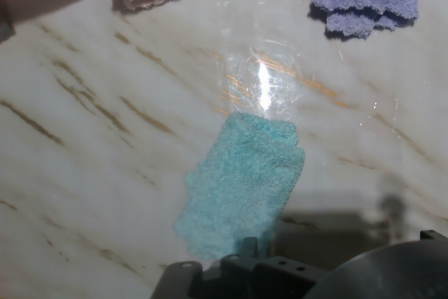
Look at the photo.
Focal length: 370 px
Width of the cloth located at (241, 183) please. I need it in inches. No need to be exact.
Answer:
I'd say 4 inches.
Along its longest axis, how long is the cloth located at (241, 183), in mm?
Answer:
It measures roughly 164 millimeters.
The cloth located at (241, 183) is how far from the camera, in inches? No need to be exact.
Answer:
The depth is 15 inches.
